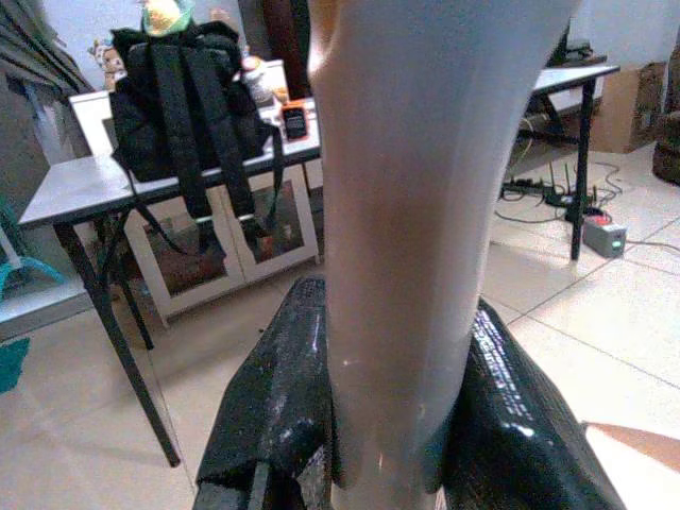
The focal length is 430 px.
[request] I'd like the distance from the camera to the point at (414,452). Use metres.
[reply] ~0.062 metres.
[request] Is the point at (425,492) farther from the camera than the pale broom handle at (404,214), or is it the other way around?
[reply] The point at (425,492).
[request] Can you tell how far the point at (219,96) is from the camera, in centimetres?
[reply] ~70.6 centimetres.
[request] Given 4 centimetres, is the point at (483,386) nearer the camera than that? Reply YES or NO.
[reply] NO.
